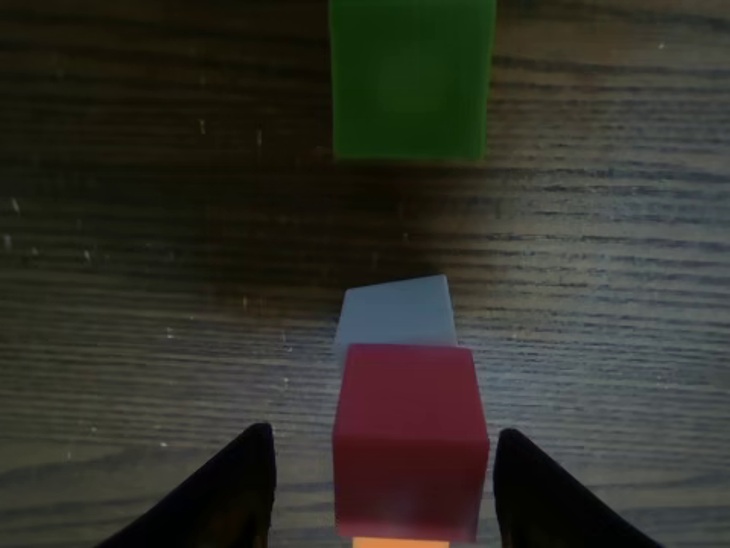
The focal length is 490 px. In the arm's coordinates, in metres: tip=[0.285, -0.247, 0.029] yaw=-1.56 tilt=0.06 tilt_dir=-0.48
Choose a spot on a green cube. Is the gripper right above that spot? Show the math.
Green cube: at (409, 76)
Going straight down, the gripper lands at: (379, 457)
Offset right in the picture ≈ 0.005 m
Offset up in the picture ≈ 0.069 m
Picture right, in the arm's axes = (cos(yaw), sin(yaw)) = (cos(-1.56), sin(-1.56)) = (0.011, -1.000)
Picture up, in the arm's axes = (-sin(yaw), cos(yaw)) = (1.000, 0.011)
Move = offset right × picture right + offset up × picture up = 0.005 × (0.011, -1.000) + 0.069 × (1.000, 0.011) = (0.069, -0.004) m
Goal = tip + move = (0.285, -0.247) + (0.069, -0.004) = (0.354, -0.251) m
Length of the move = √(0.069² + (-0.004)²) = 0.069 m
Lined up (within 0.02 m)? 0.069 ≥ 0.02, so no
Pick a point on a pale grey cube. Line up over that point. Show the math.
Pale grey cube: at (393, 315)
Going straight down, the gripper lands at: (379, 457)
Offset right in the picture ≈ 0.002 m
Offset up in the picture ≈ 0.018 m
Picture right, in the arm's axes = (cos(yaw), sin(yaw)) = (cos(-1.56), sin(-1.56)) = (0.011, -1.000)
Picture up, in the arm's axes = (-sin(yaw), cos(yaw)) = (1.000, 0.011)
Move = offset right × picture right + offset up × picture up = 0.002 × (0.011, -1.000) + 0.018 × (1.000, 0.011) = (0.018, -0.002) m
Goal = tip + move = (0.285, -0.247) + (0.018, -0.002) = (0.303, -0.249) m
Length of the move = √(0.018² + (-0.002)²) = 0.018 m
Lined up before moving (within 0.02 m)? 0.018 < 0.02, so yes
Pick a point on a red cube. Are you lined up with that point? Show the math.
Red cube: at (409, 442)
Going straight down, the gripper lands at: (379, 457)
Offset right in the picture ≈ 0.005 m
Offset up in the picture ≈ 0.015 m
Picture right, in the arm's axes = (cos(yaw), sin(yaw)) = (cos(-1.56), sin(-1.56)) = (0.011, -1.000)
Picture up, in the arm's axes = (-sin(yaw), cos(yaw)) = (1.000, 0.011)
Move = offset right × picture right + offset up × picture up = 0.005 × (0.011, -1.000) + 0.015 × (1.000, 0.011) = (0.015, -0.005) m
Goal = tip + move = (0.285, -0.247) + (0.015, -0.005) = (0.300, -0.252) m
Length of the move = √(0.015² + (-0.005)²) = 0.016 m
Lined up (within 0.02 m)? 0.016 < 0.02, so yes
